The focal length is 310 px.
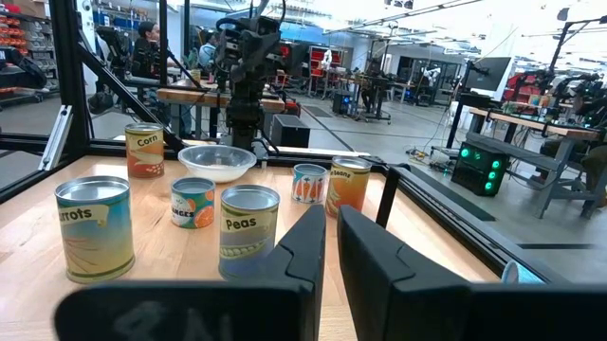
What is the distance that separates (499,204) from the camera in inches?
121.17

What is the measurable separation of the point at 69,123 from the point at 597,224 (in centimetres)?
402.6

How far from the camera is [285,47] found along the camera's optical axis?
583 millimetres

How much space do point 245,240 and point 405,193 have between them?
45.2 cm

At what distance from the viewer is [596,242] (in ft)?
8.20

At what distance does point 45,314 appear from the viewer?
0.926 feet

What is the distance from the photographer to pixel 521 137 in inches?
133.98

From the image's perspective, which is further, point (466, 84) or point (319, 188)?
point (466, 84)

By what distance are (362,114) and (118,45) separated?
4224mm

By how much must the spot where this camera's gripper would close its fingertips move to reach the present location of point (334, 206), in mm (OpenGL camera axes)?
(46, -46, -431)

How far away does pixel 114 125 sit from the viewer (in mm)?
3152

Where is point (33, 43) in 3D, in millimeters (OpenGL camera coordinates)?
(-3274, 1537, -3721)

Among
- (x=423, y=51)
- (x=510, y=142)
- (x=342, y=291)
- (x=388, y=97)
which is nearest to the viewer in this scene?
(x=342, y=291)

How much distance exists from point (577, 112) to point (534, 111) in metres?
0.33

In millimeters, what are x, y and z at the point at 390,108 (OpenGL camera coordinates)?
(1618, 1111, -5638)

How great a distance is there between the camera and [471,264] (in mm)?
444

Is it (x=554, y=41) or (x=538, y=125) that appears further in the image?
(x=554, y=41)

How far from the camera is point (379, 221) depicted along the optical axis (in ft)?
0.85

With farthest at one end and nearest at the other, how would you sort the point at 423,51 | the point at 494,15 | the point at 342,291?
the point at 423,51, the point at 494,15, the point at 342,291

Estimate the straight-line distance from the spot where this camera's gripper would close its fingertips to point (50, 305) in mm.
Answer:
330

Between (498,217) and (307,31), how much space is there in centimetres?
398.2

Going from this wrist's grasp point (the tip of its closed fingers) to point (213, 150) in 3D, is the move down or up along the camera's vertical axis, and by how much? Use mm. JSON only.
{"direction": "up", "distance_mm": 62}

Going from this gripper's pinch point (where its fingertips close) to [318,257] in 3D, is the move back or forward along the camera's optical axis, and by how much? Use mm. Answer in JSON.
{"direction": "back", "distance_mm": 41}

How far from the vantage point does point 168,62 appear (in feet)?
7.29

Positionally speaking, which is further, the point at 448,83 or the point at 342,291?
the point at 448,83

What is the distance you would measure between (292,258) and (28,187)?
0.65 meters

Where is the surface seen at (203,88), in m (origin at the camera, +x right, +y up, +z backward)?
(-0.619, 0.505, -1.929)
